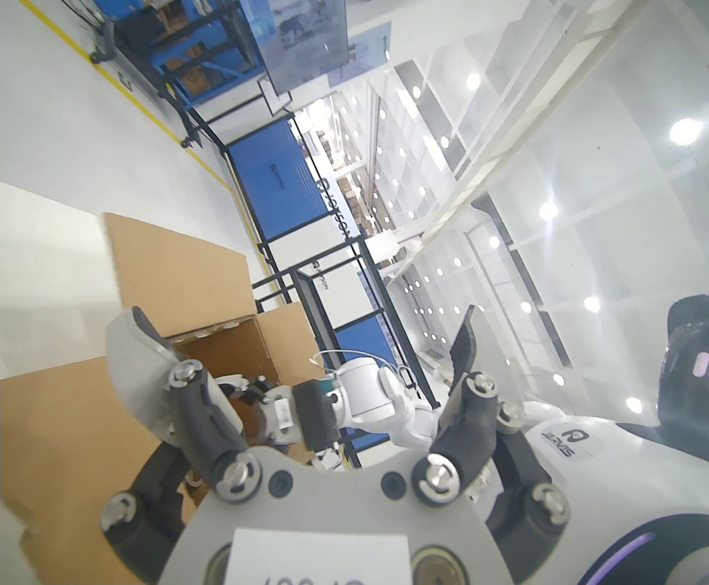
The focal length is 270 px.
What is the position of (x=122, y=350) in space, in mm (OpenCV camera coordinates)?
(-66, 16, 79)

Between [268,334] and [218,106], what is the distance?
3396 millimetres

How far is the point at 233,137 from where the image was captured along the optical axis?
3.372m

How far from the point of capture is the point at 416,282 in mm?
7041

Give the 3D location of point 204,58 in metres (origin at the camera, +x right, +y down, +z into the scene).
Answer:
(-1.126, -1.989, 2.072)

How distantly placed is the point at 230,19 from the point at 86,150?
1500 mm

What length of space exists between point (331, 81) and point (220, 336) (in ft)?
12.456

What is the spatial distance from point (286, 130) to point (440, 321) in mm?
5646

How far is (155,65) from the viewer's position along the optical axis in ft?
6.663

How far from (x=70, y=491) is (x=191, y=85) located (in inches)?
137.82

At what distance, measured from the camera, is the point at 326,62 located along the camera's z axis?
2.434 metres

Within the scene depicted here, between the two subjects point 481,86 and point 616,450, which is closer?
point 616,450

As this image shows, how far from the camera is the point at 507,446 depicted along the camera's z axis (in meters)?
0.073

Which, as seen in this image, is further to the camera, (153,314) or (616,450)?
(616,450)

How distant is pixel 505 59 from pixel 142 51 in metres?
4.944

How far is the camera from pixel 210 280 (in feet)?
1.206

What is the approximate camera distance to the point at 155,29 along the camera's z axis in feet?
5.520

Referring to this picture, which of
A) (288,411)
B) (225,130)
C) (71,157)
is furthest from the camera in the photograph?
(225,130)

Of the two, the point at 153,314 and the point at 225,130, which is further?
the point at 225,130

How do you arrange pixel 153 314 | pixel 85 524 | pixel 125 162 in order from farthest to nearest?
pixel 125 162 > pixel 153 314 > pixel 85 524

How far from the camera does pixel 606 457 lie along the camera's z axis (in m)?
0.313

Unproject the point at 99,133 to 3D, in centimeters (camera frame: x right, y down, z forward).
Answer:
(-135.5, -92.5, 139.1)

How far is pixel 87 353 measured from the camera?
32.9cm
